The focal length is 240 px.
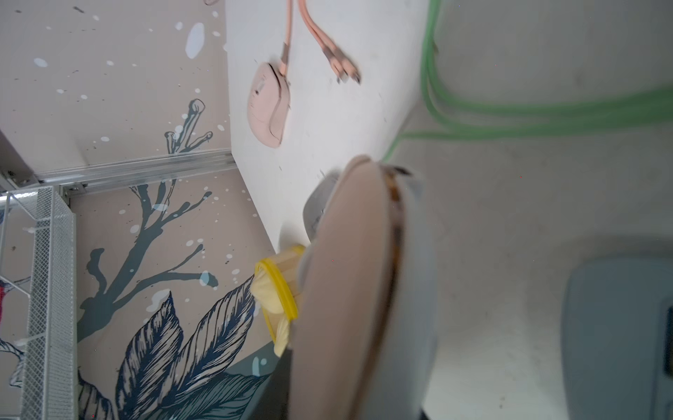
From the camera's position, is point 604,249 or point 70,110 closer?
point 604,249

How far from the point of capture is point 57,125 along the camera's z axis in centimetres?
44.3

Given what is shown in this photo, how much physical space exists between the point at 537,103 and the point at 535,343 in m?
0.113

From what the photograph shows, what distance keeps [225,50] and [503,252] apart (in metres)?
0.580

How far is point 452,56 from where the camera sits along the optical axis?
0.126 meters

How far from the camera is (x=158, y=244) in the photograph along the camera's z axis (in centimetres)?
50.3

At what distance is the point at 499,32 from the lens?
0.354 feet

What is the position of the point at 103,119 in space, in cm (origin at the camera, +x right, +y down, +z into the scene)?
(-46.4, -16.1, 47.4)

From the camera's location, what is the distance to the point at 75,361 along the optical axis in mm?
334

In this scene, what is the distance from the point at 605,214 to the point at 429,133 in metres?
0.085

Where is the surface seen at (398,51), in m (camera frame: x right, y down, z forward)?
(0.041, -0.093, 0.152)

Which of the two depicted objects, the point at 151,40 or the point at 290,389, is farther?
the point at 151,40

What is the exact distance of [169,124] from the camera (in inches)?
21.35

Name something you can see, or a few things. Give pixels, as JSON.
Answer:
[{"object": "wireless mouse", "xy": [346, 291]}]

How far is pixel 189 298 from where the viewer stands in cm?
46.3

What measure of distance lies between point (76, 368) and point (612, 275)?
56.3 centimetres

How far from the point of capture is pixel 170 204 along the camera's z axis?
561mm

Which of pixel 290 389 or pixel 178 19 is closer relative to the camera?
pixel 290 389
